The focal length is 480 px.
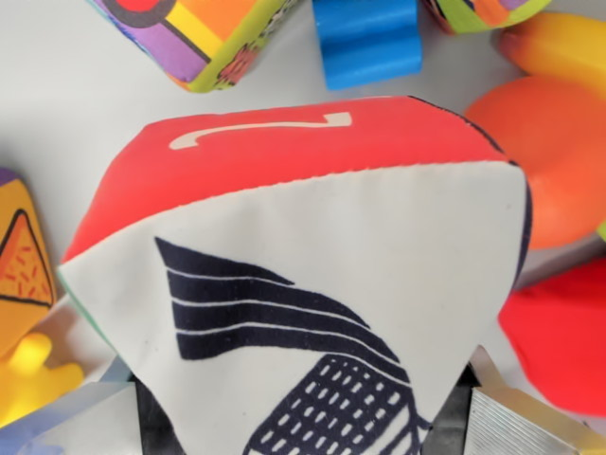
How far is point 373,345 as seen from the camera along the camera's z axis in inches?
3.87

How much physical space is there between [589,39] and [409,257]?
0.16 m

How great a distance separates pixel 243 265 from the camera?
87 millimetres

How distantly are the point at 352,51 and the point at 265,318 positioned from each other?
0.453 ft

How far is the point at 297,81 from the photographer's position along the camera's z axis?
0.754 ft

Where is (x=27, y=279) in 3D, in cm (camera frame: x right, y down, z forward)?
(-13.6, 2.4, 23.3)

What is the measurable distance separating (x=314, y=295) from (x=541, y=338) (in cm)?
19.0

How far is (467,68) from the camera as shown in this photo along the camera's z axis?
9.00 inches

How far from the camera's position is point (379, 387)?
103mm

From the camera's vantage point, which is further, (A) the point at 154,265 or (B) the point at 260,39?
(B) the point at 260,39

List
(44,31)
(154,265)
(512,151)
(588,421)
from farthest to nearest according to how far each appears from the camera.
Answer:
1. (588,421)
2. (44,31)
3. (512,151)
4. (154,265)

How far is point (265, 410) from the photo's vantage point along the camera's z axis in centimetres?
10.2

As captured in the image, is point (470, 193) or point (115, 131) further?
point (115, 131)

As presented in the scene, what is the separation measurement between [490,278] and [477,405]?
0.04 metres

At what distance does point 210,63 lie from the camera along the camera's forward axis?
0.503ft

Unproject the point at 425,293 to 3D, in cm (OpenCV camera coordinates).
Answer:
(2.3, 1.3, 9.4)

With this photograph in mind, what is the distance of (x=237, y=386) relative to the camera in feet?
0.32

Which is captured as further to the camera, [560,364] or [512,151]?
[560,364]

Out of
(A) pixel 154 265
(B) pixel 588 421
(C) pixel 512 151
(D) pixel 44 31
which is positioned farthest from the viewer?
(B) pixel 588 421

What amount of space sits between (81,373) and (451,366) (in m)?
0.24

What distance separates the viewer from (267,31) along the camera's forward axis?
0.586 feet

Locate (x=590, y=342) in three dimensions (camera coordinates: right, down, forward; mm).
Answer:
(130, 52, 223)

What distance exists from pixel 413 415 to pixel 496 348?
0.18m
